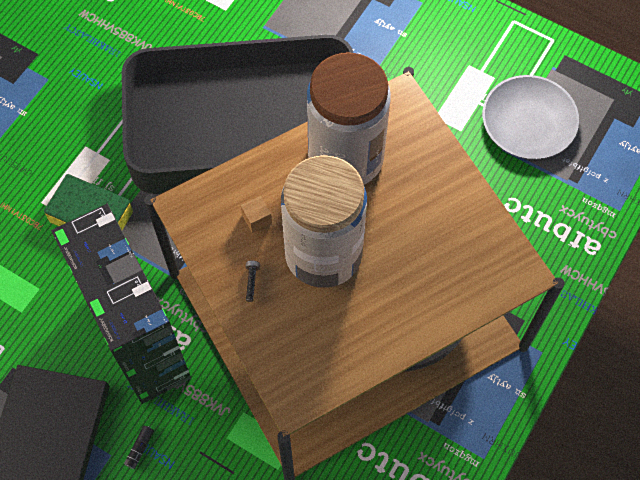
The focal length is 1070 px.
pixel (243, 63) ↔ the jar at (349, 112) distance (centimetres) = 46.9
the bolt at (251, 279) ↔ pixel (430, 256) distance (centimetres) = 18.9
the box at (122, 302) ↔ the bowl at (530, 116) distance (centimetres) = 62.8
pixel (400, 93) ↔ pixel (406, 219) distance (centimetres) = 15.6
pixel (114, 200) ↔ pixel (266, 230) distance (centimetres) = 29.9
the bolt at (251, 279) depth (centimetres) = 110.4
